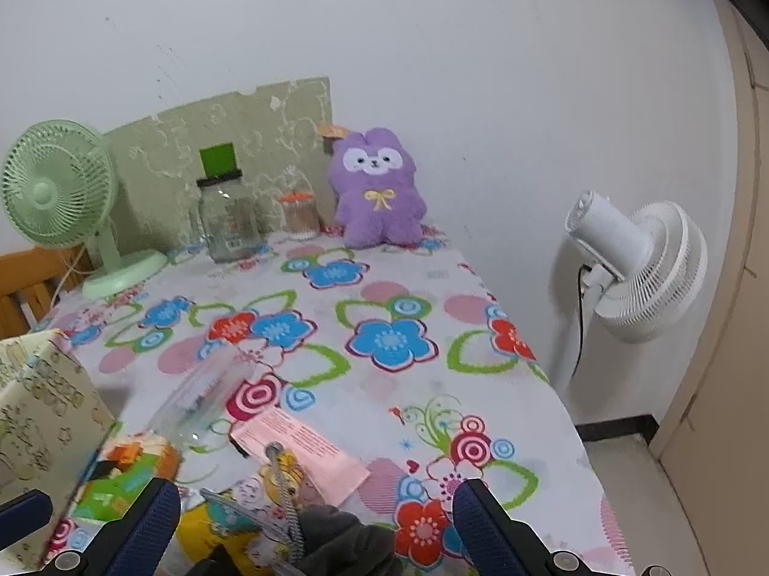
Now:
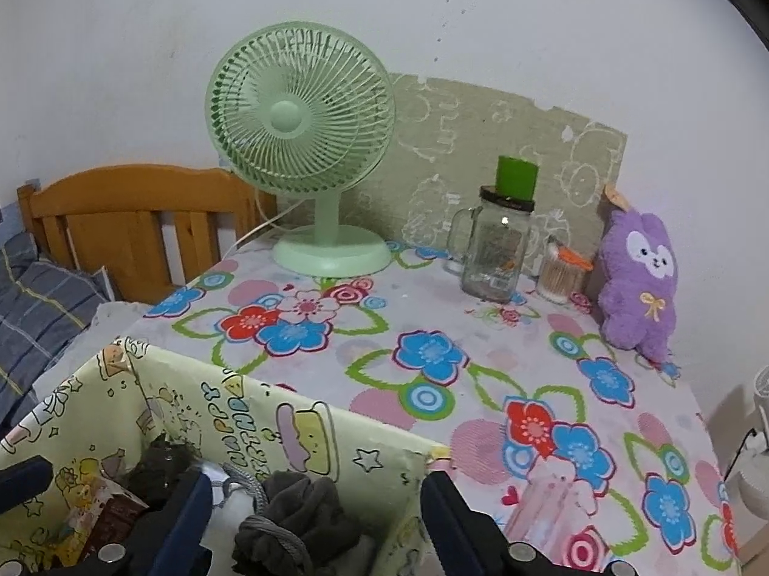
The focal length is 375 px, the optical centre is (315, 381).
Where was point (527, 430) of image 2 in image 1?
[226, 330]
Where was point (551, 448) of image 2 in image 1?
[245, 335]
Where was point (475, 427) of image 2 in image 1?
[182, 343]
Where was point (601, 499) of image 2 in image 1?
[290, 353]
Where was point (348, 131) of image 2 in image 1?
[81, 185]
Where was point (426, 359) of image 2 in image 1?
[161, 316]
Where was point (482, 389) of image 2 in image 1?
[195, 319]
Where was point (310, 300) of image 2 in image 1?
[97, 313]
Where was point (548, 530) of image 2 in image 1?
[204, 379]
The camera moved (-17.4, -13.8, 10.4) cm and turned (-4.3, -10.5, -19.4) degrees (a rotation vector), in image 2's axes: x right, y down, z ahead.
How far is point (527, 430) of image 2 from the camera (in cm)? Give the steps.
Same point in image 1: (226, 330)
Lens distortion: too large to triangulate
Estimated depth ≈ 27.8 cm
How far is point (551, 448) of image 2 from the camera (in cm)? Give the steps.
Same point in image 1: (245, 335)
Lens distortion: too large to triangulate
Estimated depth ≈ 26.1 cm
